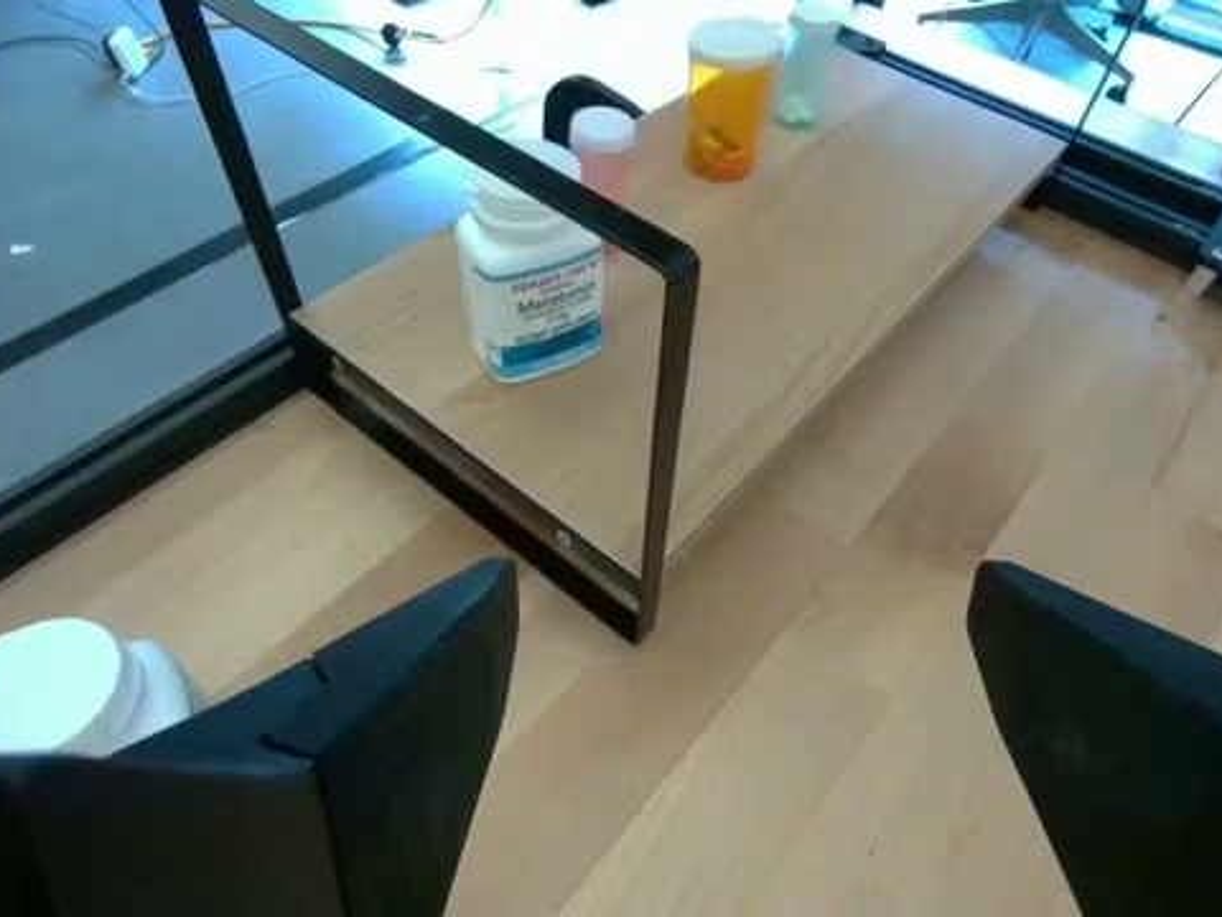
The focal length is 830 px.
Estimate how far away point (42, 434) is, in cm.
134.0
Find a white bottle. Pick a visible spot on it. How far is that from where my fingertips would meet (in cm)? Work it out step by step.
Where the fingertips would meet: pixel (746, 610), depth ~ 11.0 cm
White bottle: pixel (528, 255), depth ~ 29.7 cm
Ahead = object depth - fingertip depth = 29.7 - 11.0 = 18.7 cm
Right of the fingertips ~ -6.1 cm
Down from the fingertips ~ -9.5 cm
Distance = sqrt(ahead**2 + right**2 + down**2) = sqrt(18.7**2 + (-6.1)**2 + (-9.5)**2) = 21.8 cm
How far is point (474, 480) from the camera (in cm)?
32.8
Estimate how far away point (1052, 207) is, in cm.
52.9
